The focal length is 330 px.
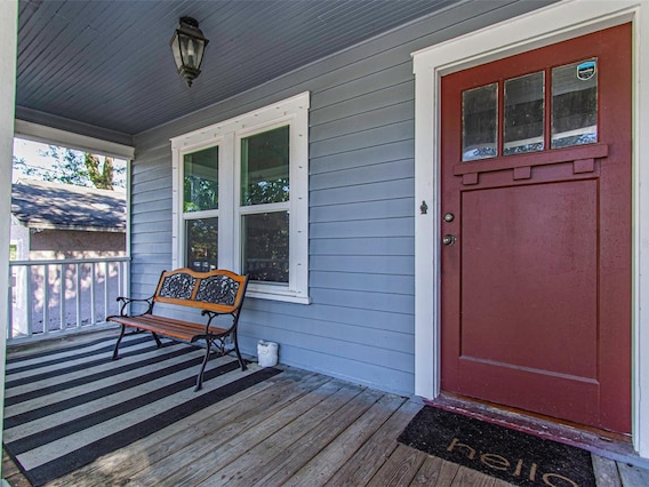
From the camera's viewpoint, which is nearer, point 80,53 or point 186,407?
point 186,407

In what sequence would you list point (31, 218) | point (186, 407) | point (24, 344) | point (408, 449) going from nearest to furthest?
point (408, 449) → point (186, 407) → point (24, 344) → point (31, 218)

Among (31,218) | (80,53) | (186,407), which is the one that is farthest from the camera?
(31,218)

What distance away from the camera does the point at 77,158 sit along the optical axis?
11829 mm

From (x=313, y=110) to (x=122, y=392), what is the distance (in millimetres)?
2509

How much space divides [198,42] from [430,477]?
2.75 meters

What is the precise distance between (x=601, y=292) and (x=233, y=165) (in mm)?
2948

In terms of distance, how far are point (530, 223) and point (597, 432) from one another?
111 centimetres

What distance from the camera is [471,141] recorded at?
6.85ft

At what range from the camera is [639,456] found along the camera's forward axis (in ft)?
5.14

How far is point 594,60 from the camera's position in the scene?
176cm

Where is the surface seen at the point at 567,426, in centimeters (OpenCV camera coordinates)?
(127, 96, 178)

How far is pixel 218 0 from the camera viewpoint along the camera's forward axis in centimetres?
197

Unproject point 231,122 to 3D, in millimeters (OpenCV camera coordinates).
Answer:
(-922, -1187, 3273)

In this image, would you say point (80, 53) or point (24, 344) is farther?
point (24, 344)

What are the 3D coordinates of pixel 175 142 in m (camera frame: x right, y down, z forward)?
(-1.74, -1.17, 3.84)

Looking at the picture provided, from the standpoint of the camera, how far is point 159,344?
3343 mm

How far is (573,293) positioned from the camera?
1.81 metres

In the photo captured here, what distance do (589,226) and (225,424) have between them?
2.22 metres

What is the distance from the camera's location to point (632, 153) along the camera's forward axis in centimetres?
165

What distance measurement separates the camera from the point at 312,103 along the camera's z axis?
2.71 metres

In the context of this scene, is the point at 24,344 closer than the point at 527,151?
No

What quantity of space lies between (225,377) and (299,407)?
0.76 m
